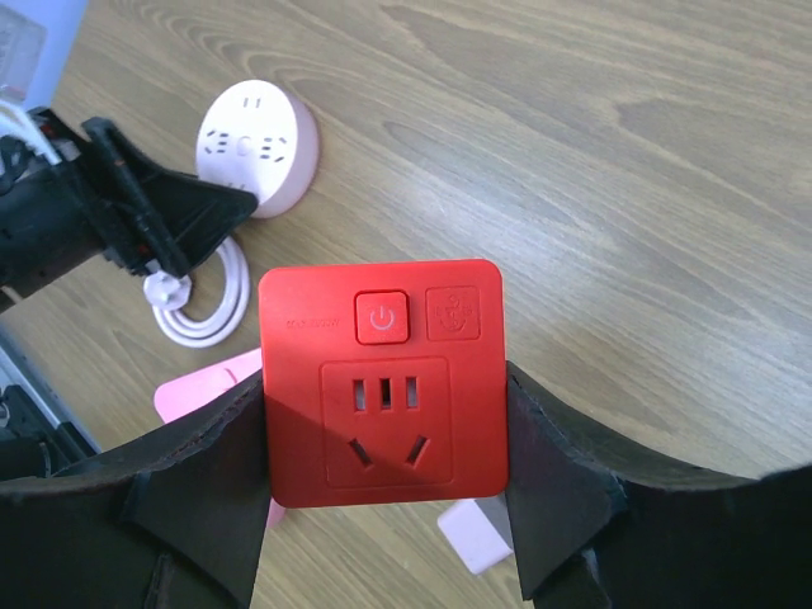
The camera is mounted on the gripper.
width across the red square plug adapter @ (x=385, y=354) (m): 0.058
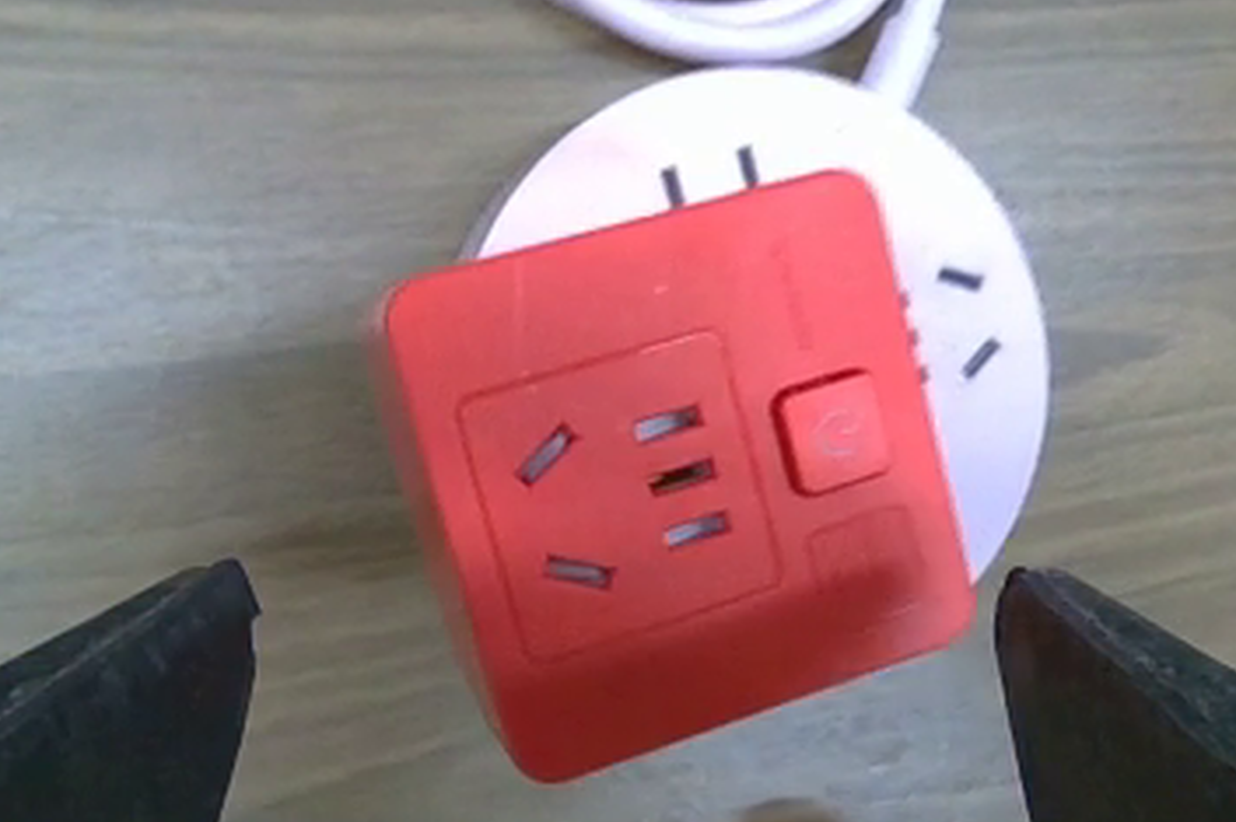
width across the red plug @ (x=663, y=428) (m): 0.060
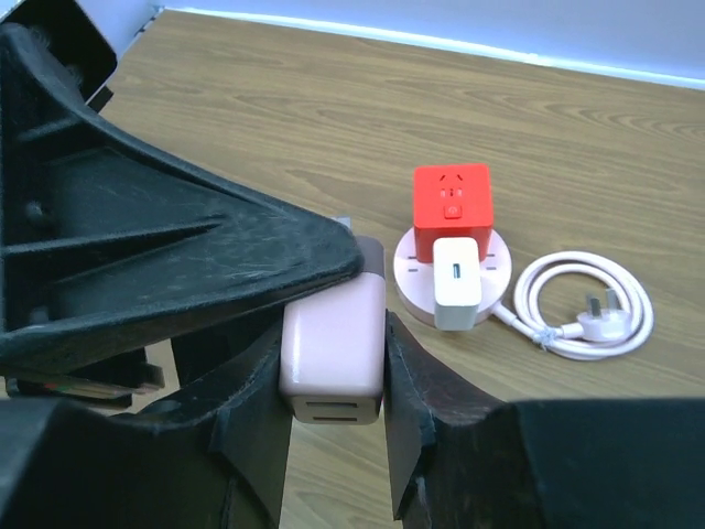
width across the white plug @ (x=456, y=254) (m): 0.032
